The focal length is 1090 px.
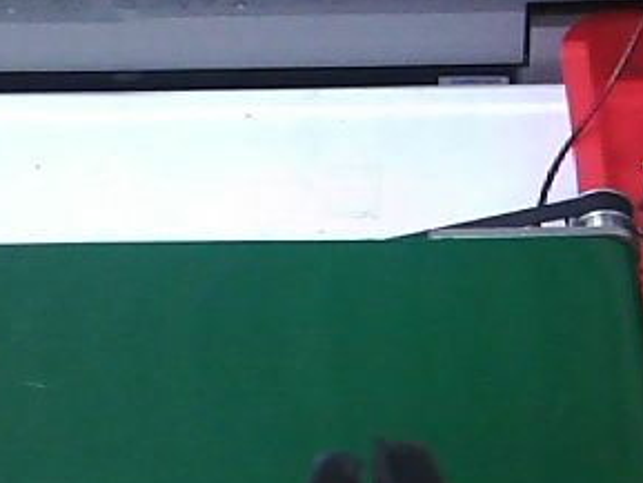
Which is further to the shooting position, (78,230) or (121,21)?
(121,21)

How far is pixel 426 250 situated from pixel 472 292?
0.091 ft

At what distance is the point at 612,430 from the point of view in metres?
0.344

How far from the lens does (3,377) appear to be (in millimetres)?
390

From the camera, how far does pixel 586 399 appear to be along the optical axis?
35.4 cm

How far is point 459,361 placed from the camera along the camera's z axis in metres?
0.372

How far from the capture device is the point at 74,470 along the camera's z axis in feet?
1.175

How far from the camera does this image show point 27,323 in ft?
1.330

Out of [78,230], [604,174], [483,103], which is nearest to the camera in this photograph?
[604,174]

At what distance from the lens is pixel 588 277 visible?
0.392 m

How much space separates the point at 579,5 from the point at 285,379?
0.290 meters

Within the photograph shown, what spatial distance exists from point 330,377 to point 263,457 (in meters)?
0.038

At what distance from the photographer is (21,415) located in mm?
377

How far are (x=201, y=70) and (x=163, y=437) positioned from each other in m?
0.308

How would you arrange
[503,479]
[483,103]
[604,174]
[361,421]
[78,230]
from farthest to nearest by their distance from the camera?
[483,103] → [78,230] → [604,174] → [361,421] → [503,479]

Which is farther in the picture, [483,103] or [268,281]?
[483,103]

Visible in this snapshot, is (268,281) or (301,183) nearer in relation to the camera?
(268,281)

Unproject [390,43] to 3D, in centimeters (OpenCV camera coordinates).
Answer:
(3.8, -10.9, 59.7)

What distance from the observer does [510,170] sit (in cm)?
54.5

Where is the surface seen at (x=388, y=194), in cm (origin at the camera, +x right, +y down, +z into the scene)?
(3.3, -2.3, 54.0)

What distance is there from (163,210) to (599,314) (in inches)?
9.81

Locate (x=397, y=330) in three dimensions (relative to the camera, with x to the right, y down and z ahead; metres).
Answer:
(0.027, 0.032, 0.385)

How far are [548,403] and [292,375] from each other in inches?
3.44
